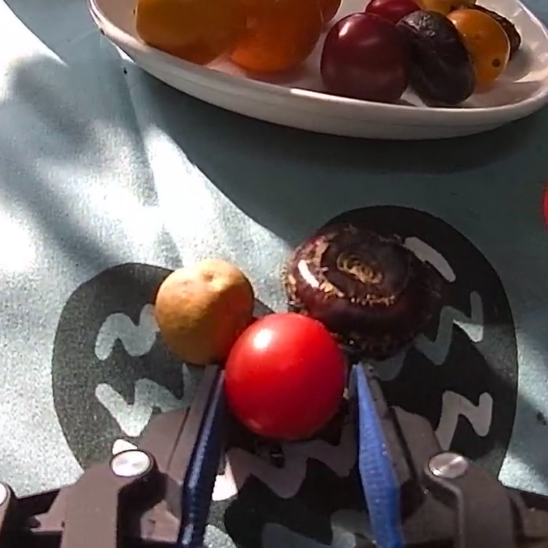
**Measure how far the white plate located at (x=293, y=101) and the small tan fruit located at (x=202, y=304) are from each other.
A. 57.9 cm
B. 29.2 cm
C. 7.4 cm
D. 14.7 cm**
C

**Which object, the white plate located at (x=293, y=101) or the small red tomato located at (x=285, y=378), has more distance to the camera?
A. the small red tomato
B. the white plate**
B

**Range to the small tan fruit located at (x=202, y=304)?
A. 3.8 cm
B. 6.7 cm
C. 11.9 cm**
C

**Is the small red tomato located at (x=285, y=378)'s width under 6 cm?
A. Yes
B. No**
A

